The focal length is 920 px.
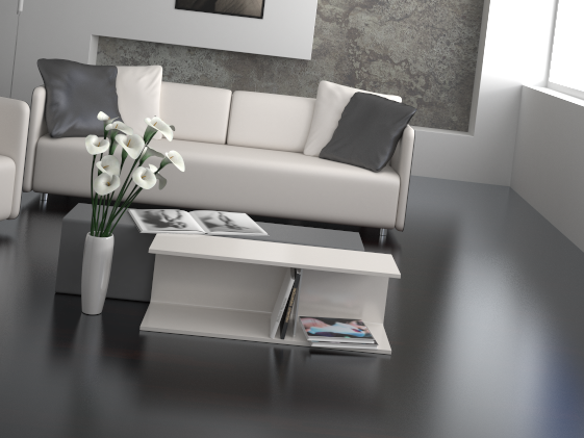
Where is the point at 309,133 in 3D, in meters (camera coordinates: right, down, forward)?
(0.11, -0.54, 5.88)

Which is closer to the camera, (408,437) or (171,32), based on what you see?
(408,437)

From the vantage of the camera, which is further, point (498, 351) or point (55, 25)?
point (55, 25)

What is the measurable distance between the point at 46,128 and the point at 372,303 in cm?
254

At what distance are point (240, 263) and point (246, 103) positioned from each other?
7.32 ft

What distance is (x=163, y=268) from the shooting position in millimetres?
3892

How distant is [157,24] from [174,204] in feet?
8.79

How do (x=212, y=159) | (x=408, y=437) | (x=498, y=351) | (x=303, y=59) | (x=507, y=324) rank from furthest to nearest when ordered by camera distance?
(x=303, y=59)
(x=212, y=159)
(x=507, y=324)
(x=498, y=351)
(x=408, y=437)

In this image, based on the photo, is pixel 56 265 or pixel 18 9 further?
pixel 18 9

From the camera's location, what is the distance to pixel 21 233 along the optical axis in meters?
4.76

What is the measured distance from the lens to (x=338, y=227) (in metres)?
5.66

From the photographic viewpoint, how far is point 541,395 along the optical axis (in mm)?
3463

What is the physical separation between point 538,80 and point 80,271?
4.91m

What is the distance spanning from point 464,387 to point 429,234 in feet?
7.71

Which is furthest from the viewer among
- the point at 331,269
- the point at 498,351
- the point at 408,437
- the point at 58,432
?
the point at 498,351

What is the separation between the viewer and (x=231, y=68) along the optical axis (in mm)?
7915

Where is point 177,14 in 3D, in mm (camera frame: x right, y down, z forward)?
(-966, -1701, 7552)

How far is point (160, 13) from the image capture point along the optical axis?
7551 millimetres

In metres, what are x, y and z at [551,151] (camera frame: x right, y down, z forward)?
(1.87, -0.48, 6.61)

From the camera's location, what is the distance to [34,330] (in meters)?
3.54

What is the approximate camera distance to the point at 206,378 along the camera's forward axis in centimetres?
329

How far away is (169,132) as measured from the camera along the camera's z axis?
3598 millimetres

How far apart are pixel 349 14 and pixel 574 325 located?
4213 mm
